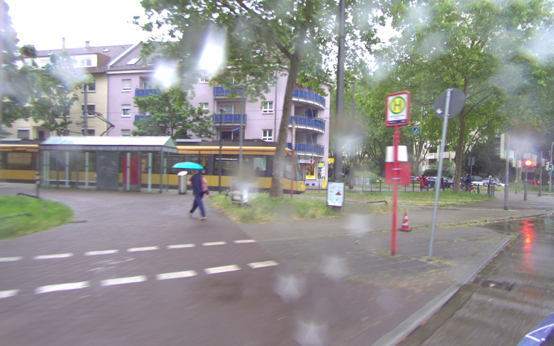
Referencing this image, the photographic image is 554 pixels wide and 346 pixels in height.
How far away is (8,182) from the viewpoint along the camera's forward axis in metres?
23.3

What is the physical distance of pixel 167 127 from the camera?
32.1 meters

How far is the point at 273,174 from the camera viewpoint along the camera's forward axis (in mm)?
14091

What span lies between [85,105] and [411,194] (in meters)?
33.4

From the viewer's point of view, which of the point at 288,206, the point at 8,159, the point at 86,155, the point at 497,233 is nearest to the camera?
the point at 497,233

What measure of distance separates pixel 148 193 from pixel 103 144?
4.12 m

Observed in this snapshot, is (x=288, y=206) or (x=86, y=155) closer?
(x=288, y=206)

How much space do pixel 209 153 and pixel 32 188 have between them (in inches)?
409

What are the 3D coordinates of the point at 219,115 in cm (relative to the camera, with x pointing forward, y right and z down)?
(3329, -597, -574)

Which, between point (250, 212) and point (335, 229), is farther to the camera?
point (250, 212)

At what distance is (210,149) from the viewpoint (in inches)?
786

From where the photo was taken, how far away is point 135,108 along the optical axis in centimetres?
3605

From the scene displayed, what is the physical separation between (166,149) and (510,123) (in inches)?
946

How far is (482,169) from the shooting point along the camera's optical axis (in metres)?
58.1

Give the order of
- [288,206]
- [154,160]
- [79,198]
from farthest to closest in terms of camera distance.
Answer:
[154,160]
[79,198]
[288,206]

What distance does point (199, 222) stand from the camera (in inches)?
360

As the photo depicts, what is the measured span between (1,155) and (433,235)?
2839 centimetres

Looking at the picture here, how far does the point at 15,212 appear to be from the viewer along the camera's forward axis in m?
8.32

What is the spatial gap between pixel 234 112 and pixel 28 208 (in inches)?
1045

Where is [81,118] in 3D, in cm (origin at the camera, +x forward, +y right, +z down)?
(3768, -2282, -612)

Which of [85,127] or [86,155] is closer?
[86,155]

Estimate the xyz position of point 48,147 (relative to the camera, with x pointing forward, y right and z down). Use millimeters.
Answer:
(19373, -13749, -1499)

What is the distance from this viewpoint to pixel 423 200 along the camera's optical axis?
58.7ft
